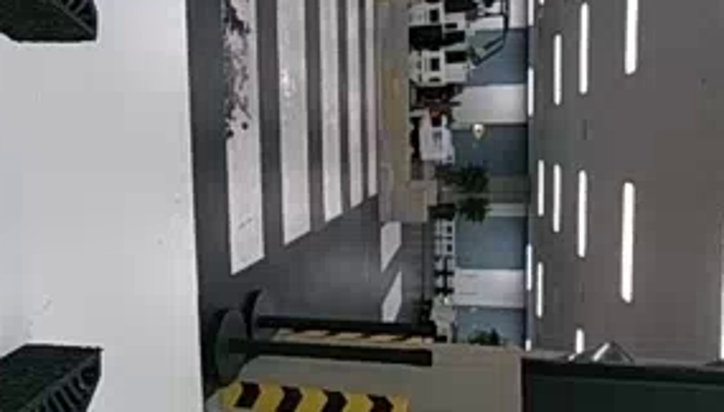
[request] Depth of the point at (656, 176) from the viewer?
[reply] 5232 mm
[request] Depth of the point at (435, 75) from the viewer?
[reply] 8994 mm
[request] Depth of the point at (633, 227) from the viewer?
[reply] 5943 mm
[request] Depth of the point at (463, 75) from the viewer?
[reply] 9731 mm
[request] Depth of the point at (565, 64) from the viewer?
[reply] 9609 mm
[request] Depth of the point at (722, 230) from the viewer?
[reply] 3950 mm
